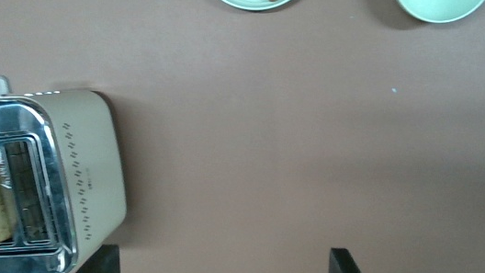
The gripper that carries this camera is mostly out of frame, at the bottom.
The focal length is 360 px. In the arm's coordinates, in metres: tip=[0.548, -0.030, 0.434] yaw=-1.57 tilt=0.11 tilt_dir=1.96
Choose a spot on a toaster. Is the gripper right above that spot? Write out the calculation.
Toaster: pixel (51, 144)
Spot straight below the gripper: (267, 136)
Error right in the image ≈ -0.263 m
Error up in the image ≈ 0.015 m, after correcting for the viewing angle (in raw pixels, the point is below the landing spot)
Image right, in the arm's axes = (cos(yaw), sin(yaw)) = (cos(-1.57), sin(-1.57)) = (0.001, -1.000)
Image up, in the arm's axes = (-sin(yaw), cos(yaw)) = (1.000, 0.001)
Move = error right · image right + error up · image up = -0.263 · (0.001, -1.000) + 0.015 · (1.000, 0.001) = (0.015, 0.263) m
Target = tip + move = (0.548, -0.030) + (0.015, 0.263) = (0.563, 0.233) m
Length of the move = √(0.015² + 0.263²) = 0.263 m
Lined up (within 0.02 m)? 0.263 ≥ 0.02, so no
